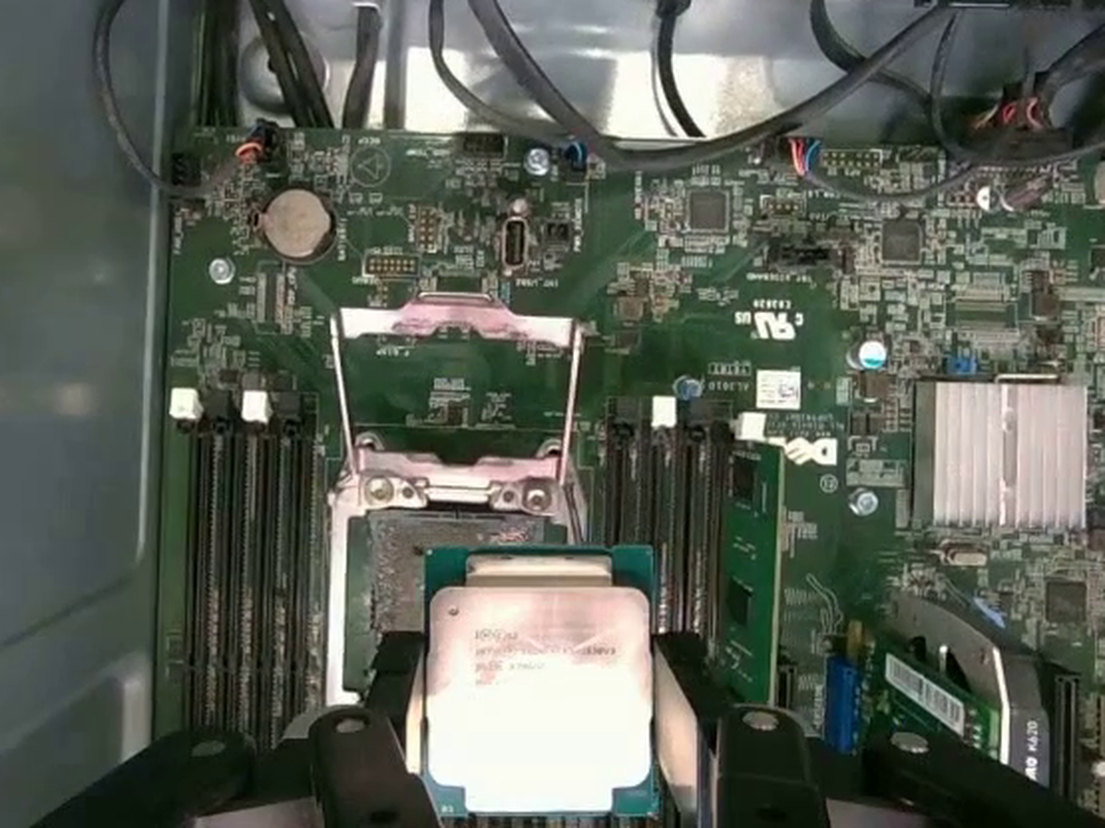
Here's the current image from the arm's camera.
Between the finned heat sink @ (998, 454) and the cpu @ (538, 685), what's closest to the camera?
the cpu
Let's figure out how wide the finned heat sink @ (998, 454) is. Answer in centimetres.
4.6 cm
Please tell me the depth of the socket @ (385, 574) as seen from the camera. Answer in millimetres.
232 mm
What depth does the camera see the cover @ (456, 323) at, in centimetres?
23.6 cm
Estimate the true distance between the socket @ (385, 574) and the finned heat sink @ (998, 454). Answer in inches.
7.0 in
